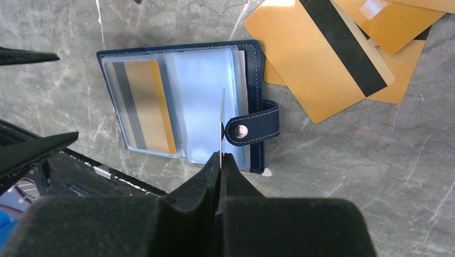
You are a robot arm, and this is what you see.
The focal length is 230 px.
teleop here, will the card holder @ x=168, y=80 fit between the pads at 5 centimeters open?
no
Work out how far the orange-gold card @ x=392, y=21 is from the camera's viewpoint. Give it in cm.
about 11.9 centimeters
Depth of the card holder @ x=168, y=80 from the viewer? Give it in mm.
about 186 millimeters
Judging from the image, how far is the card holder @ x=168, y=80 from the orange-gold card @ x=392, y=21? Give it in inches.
about 5.9 inches
